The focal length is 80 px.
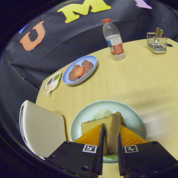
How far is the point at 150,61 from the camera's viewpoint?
0.773ft

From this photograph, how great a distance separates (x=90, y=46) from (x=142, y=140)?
68.2cm

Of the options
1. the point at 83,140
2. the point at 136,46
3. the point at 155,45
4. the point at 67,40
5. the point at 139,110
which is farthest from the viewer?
the point at 67,40

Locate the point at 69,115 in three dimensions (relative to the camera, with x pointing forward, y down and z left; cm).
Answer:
(27.7, 11.1, 7.8)

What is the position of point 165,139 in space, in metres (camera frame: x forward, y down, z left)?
(0.078, 0.143, -0.162)

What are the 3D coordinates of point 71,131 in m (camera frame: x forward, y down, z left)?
(0.199, 0.138, 0.063)

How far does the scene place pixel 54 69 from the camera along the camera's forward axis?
0.708 m

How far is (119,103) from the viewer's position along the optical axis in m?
0.184

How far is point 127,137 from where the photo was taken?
0.082 m

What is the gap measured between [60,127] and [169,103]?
334 mm

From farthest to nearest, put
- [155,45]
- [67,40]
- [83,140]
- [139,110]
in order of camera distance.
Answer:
1. [67,40]
2. [155,45]
3. [139,110]
4. [83,140]

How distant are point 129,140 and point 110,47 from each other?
35.0cm

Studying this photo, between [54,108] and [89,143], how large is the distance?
12.61 inches

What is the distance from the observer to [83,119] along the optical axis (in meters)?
0.228

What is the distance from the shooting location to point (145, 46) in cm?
30.0

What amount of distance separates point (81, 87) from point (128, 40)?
0.576m

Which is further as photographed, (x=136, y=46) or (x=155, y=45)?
(x=136, y=46)

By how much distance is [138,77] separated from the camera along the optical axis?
22.8 cm

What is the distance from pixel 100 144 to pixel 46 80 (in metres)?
0.701

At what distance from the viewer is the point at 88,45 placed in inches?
21.60

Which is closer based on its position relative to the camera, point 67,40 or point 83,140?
point 83,140

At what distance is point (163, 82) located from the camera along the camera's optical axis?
0.164 metres
